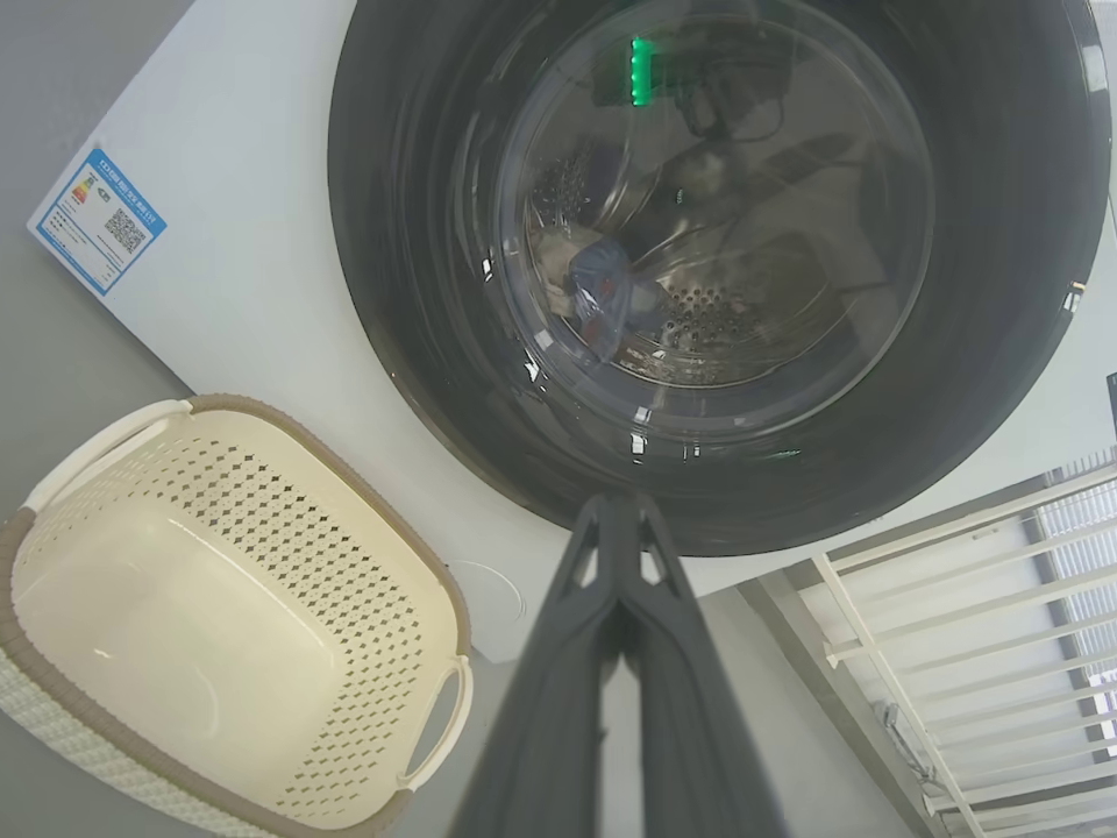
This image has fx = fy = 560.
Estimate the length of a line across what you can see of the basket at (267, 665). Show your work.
Actual span ≈ 28.5 cm
Edge pixels: (46, 478), (412, 789)
Span in pixels = √((412 − 46)² + (789 − 478)²) = 480 px
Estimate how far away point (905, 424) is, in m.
0.404
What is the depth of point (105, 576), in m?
0.385
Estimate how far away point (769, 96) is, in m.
0.355
